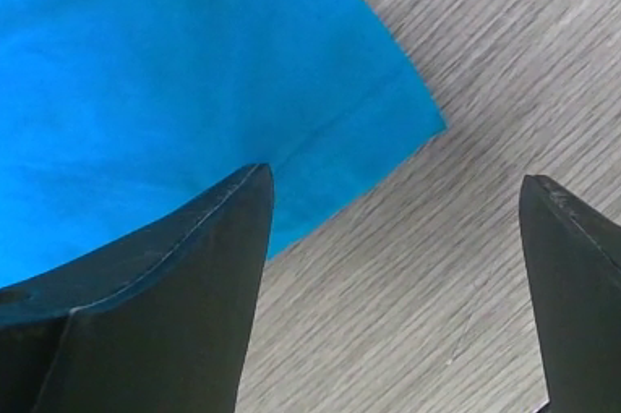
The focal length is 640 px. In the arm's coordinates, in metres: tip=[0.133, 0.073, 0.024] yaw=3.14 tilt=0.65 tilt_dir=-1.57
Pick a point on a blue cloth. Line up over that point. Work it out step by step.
Blue cloth: pixel (106, 44)
Where the gripper would land: (395, 174)
Offset right in the image ≈ -0.070 m
Offset up in the image ≈ 0.034 m
Image right, in the arm's axes = (cos(yaw), sin(yaw)) = (cos(3.14), sin(3.14)) = (-1.000, 0.002)
Image up, in the arm's axes = (-sin(yaw), cos(yaw)) = (-0.002, -1.000)
Move = offset right × image right + offset up × image up = -0.070 × (-1.000, 0.002) + 0.034 × (-0.002, -1.000) = (0.070, -0.034) m
New position = tip + move = (0.133, 0.073) + (0.070, -0.034) = (0.203, 0.039) m
Distance to move = √(0.070² + (-0.034)²) = 0.078 m
Lined up to begin with (within 0.02 m)? 0.078 ≥ 0.02, so no
